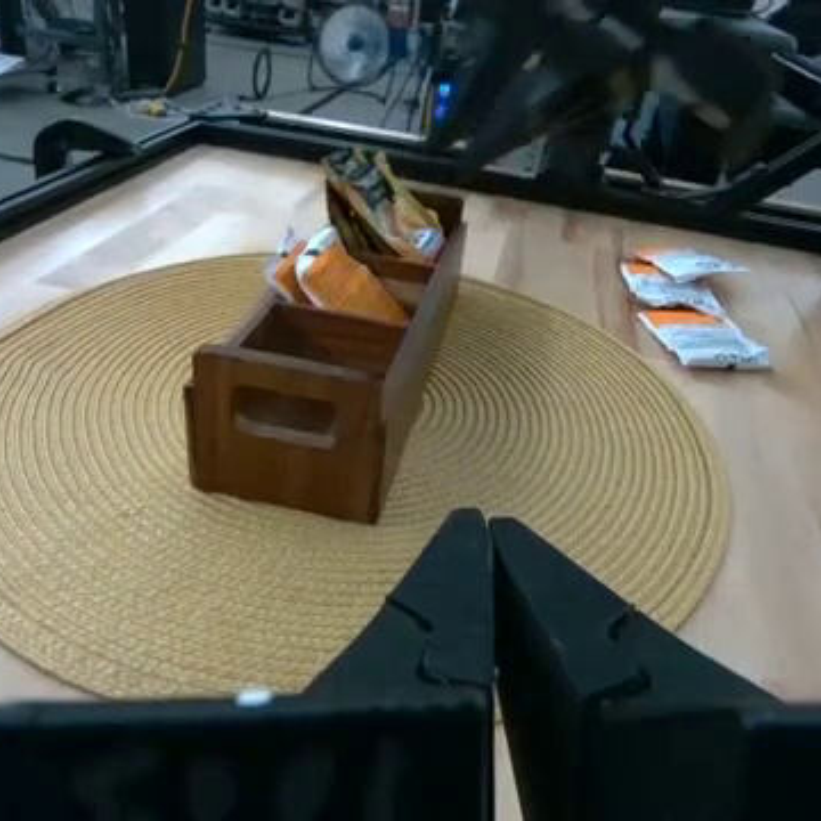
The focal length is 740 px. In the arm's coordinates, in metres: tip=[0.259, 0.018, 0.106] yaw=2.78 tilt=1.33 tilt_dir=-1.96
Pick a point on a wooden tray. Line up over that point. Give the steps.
Wooden tray: at (320, 393)
Spot straight below the gripper: below the picture
Offset right in the picture ≈ -0.041 m
Offset up in the picture ≈ 0.149 m
Picture right, in the arm's axes = (cos(yaw), sin(yaw)) = (cos(2.78), sin(2.78)) = (-0.935, 0.354)
Picture up, in the arm's axes = (-sin(yaw), cos(yaw)) = (-0.354, -0.935)
Move = offset right × picture right + offset up × picture up = -0.041 × (-0.935, 0.354) + 0.149 × (-0.354, -0.935) = (-0.014, -0.154) m
New position = tip + move = (0.259, 0.018) + (-0.014, -0.154) = (0.245, -0.136) m
Length of the move = √((-0.014)² + (-0.154)²) = 0.155 m
Already lined up (within 0.02 m)? 0.155 ≥ 0.02, so no
